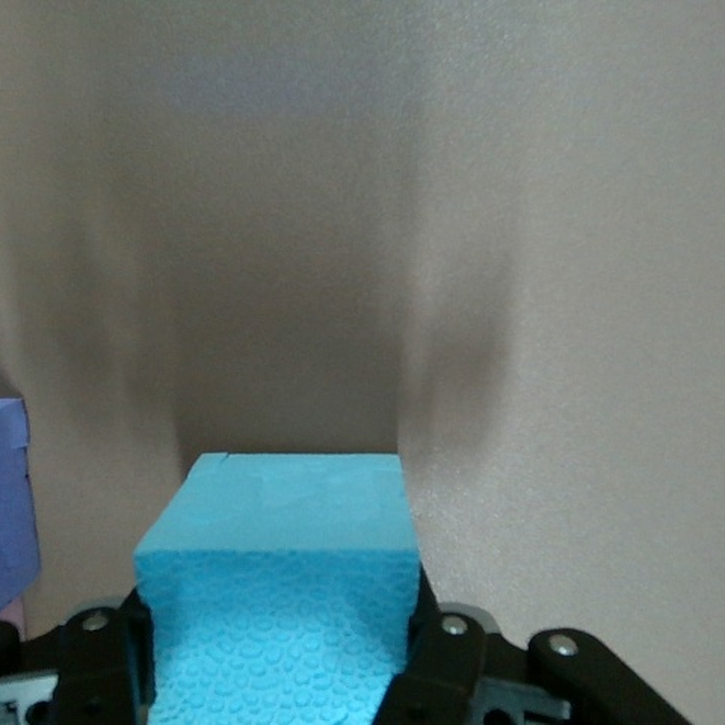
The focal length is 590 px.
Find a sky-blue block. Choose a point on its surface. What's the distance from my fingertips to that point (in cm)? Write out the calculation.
Where the fingertips would meet: at (292, 590), depth ≈ 16.4 cm
Sky-blue block: at (275, 565), depth ≈ 11.6 cm
Ahead = object depth - fingertip depth = 11.6 - 16.4 = -4.8 cm
Right of the fingertips ≈ 0.0 cm
Down from the fingertips ≈ -2.3 cm
Distance = sqrt(ahead^2 + right^2 + down^2) = sqrt((-4.8)^2 + 0.0^2 + (-2.3)^2) = 5.3 cm
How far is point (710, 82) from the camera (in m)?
0.149
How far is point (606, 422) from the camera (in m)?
0.170
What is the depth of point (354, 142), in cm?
15.9
